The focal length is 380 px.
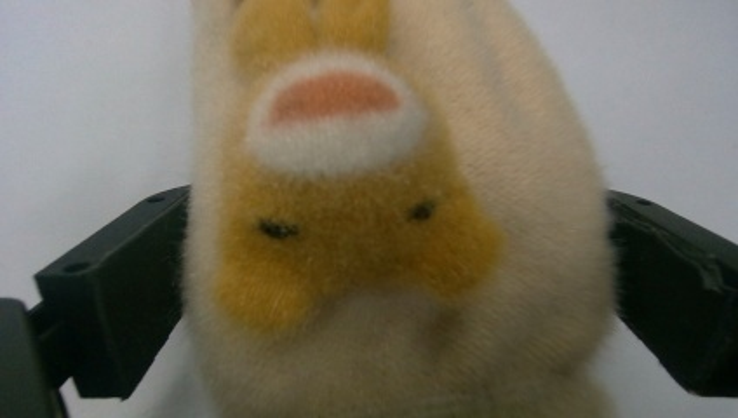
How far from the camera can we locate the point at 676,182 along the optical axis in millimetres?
118

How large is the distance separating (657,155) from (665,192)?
0.012 m

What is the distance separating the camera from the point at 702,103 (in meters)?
0.125

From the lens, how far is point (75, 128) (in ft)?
0.376

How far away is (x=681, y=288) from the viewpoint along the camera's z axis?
6.0 centimetres

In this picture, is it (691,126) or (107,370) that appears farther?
(691,126)

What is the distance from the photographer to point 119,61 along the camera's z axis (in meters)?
0.121

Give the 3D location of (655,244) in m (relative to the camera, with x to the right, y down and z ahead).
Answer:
(0.050, 0.006, 0.065)

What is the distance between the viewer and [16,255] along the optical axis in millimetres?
105

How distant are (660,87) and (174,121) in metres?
0.159

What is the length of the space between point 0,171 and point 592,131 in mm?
181

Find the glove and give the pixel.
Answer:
(392, 242)

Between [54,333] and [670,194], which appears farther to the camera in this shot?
[670,194]

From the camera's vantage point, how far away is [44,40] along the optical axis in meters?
0.122

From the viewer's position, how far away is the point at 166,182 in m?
0.112

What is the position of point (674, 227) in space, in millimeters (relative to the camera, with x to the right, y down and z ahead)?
(53, 3, 65)

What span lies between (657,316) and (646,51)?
0.106m

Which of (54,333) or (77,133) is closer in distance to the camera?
(54,333)
